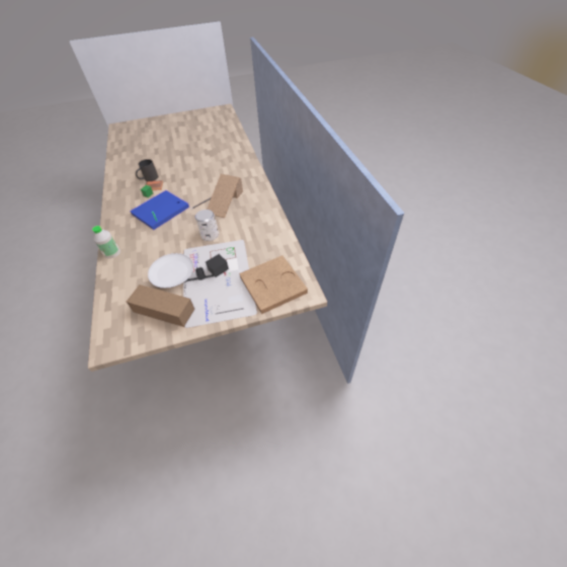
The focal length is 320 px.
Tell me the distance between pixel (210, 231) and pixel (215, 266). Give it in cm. 19.0
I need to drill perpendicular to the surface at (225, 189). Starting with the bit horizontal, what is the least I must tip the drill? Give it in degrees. 62
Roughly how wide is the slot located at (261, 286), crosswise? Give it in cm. 2.8
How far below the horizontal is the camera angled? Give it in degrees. 51
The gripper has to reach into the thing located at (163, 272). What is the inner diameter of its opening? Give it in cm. 16.6
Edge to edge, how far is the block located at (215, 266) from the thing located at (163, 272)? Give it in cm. 4.8
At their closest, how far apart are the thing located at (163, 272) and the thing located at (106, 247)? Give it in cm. 18.1
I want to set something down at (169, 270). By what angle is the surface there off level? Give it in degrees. 0
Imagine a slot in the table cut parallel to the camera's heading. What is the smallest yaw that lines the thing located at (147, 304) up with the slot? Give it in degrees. 68
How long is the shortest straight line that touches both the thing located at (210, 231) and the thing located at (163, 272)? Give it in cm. 11.1
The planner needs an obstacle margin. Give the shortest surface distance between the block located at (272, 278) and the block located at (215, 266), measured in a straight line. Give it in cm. 6.1
